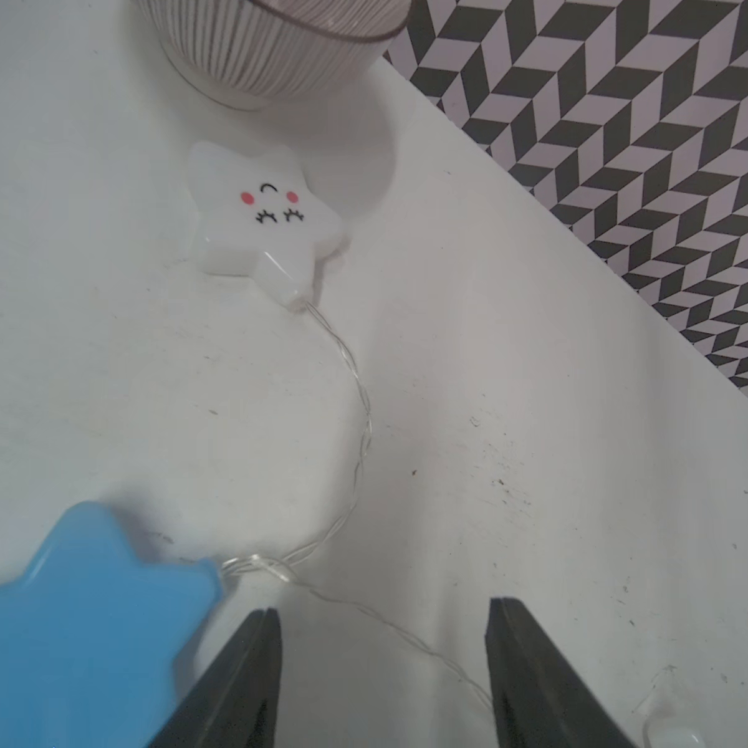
Estimate the distance from the fingertips to the white star at pixel 263,219. Reply in plain English.
Answer:
0.13 m.
What translation, sideways and vertical only, points the jaws at the blue star at pixel 61,621? Reply in plain English.
Answer:
0.06 m to the left and 0.00 m down should do it.
What distance is the blue star at pixel 61,621 from the camera at? Reply in plain English.
Answer:
It's about 0.10 m away.
